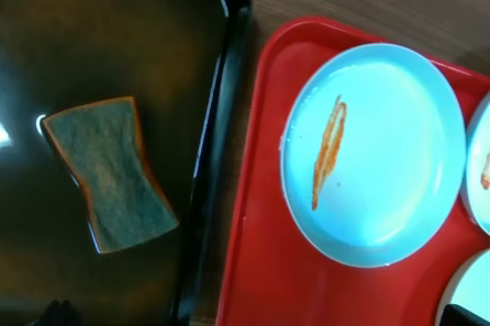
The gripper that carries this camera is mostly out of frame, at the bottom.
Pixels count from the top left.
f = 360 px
Input: What forward advance puts the fingertips level with the sponge near [92, 131], in m?
Output: 0.135 m in the pointing direction.
Input: What left-right shift would put the TCP in line with the sponge near [92, 131], in m?
Output: About 0.099 m to the left, I think.
Input: Based on the hand-eye camera, up or down to aim at the sponge near [92, 131]?
Output: Should be up.
Input: Quick one: lateral offset from the jaws to the plate near [371, 168], in m?
Output: From here, 0.098 m to the right.
Input: How far past the fingertips, in the pointing direction, is the plate near [371, 168], in m?
Output: 0.224 m more.
